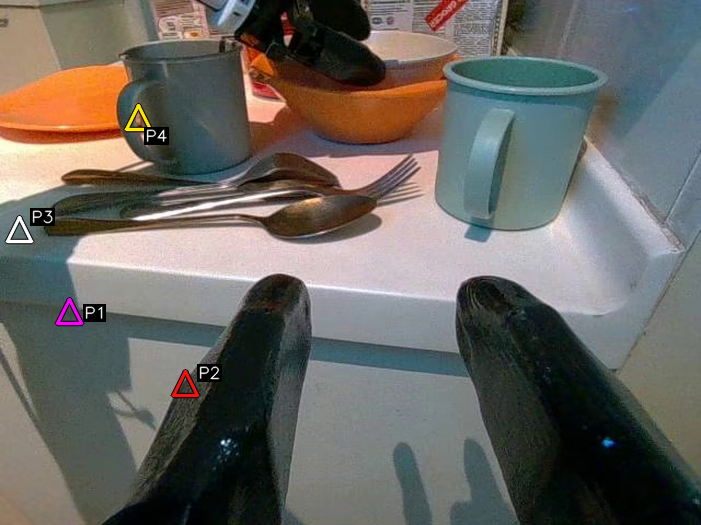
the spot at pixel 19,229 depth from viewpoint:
258mm.
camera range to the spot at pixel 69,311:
263mm.
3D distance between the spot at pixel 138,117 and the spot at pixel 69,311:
142mm.
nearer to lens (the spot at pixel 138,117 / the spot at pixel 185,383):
The spot at pixel 185,383.
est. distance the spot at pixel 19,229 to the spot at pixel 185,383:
254mm.
